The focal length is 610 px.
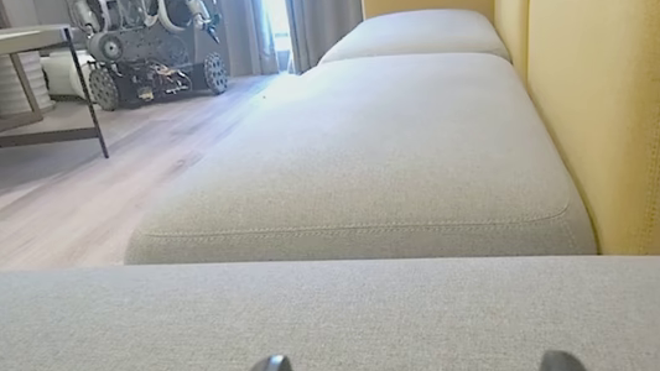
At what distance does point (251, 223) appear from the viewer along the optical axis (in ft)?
2.390

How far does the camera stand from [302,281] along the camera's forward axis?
480 millimetres

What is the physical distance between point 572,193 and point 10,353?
0.592 m

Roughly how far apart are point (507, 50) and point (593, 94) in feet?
4.190

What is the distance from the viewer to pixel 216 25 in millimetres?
3642

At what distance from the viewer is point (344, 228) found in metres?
0.696

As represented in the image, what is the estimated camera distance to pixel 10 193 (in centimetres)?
222.7

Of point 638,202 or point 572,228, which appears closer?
point 638,202

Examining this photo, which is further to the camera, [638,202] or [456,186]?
[456,186]

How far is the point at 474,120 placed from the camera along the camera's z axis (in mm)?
960

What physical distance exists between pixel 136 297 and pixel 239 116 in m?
2.560

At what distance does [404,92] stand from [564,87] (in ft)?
1.038

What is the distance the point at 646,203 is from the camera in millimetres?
592

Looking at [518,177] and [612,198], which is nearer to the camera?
[612,198]

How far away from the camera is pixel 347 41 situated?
88.45 inches

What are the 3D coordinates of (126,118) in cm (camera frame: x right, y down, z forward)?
(-97.3, -30.6, 324.7)

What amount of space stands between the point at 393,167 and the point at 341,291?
355 millimetres

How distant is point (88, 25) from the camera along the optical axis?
374.4 centimetres

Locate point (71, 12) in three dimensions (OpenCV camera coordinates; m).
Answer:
(-1.439, -0.938, 3.914)

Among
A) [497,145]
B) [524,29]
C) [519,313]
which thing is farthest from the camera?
[524,29]

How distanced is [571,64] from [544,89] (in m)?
0.292

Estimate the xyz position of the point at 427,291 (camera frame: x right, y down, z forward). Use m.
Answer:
(0.070, 0.074, 0.429)

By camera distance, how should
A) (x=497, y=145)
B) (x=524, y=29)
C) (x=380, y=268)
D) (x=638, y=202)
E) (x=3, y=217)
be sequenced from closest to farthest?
1. (x=380, y=268)
2. (x=638, y=202)
3. (x=497, y=145)
4. (x=524, y=29)
5. (x=3, y=217)
